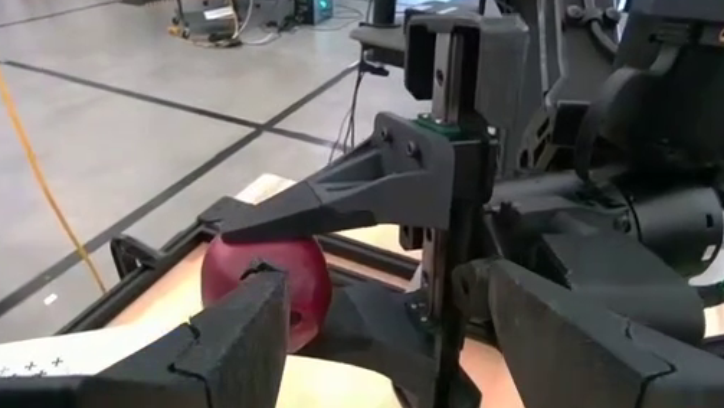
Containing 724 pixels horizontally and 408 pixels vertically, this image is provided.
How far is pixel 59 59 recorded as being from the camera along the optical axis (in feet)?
11.975

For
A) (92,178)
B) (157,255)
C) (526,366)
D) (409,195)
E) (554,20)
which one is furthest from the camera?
(92,178)

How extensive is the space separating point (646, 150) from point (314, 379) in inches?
14.30

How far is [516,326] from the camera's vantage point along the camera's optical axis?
0.094 m

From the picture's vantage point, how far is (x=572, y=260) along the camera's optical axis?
0.147 metres

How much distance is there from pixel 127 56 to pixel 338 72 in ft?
5.841

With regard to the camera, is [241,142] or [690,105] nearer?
[690,105]

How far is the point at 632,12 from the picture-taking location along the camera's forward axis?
0.595 feet

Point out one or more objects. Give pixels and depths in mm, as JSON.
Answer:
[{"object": "ball", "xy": [226, 267], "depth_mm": 153}]

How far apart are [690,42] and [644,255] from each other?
0.081 meters

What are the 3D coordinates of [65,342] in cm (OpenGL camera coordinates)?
(-20.3, -9.5, -31.0)

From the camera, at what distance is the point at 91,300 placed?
1.616 metres

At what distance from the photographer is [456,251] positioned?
17.4 cm

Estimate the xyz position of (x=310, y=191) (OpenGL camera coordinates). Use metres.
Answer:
(-0.019, 0.005, -0.167)

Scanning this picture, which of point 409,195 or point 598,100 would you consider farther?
point 598,100

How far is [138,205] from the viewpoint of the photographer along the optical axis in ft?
6.863

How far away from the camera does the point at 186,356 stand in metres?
0.063

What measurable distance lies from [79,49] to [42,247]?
277.5cm
